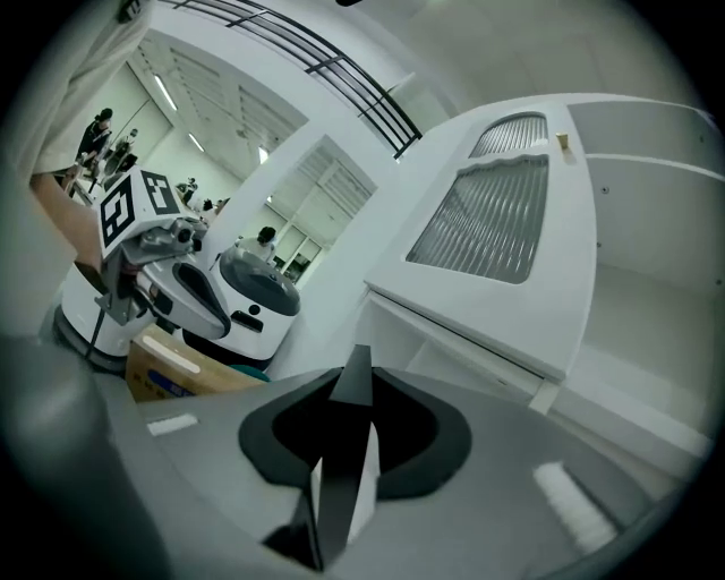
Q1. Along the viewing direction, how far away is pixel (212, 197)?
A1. 4.070 m

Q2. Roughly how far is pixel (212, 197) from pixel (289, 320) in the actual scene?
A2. 6.127 m

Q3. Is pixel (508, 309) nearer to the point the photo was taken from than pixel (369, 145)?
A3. Yes

